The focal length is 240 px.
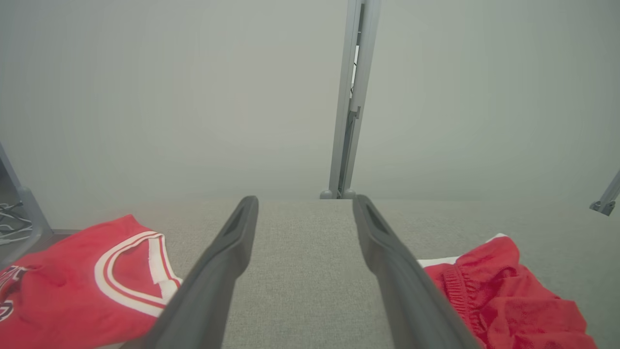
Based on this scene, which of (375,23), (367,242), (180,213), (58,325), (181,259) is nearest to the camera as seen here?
(367,242)

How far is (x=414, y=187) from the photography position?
0.786 m

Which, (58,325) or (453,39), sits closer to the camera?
(58,325)

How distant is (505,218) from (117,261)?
615 millimetres

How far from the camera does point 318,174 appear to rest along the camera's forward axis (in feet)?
2.413

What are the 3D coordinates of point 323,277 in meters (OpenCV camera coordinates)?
(0.015, 0.110, 0.284)

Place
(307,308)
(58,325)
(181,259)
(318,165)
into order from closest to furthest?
(58,325)
(307,308)
(181,259)
(318,165)

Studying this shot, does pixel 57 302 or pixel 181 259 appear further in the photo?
pixel 181 259

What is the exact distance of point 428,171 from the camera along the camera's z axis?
2.493 ft

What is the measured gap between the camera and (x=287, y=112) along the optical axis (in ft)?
2.109

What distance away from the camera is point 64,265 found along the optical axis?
8.49 inches

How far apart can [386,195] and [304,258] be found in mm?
555

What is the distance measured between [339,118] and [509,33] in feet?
1.585

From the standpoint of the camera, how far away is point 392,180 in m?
0.769

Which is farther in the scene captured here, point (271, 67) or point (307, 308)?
point (271, 67)

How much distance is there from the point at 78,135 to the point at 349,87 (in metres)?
0.753

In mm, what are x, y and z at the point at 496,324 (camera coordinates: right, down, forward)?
(157, 117, 194)

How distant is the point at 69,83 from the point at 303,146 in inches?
24.28

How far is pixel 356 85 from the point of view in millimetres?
635

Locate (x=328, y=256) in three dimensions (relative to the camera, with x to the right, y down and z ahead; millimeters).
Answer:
(23, 93, 316)

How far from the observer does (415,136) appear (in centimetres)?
70.4

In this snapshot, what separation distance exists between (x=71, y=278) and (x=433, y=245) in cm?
42.7

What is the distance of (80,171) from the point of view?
0.673m
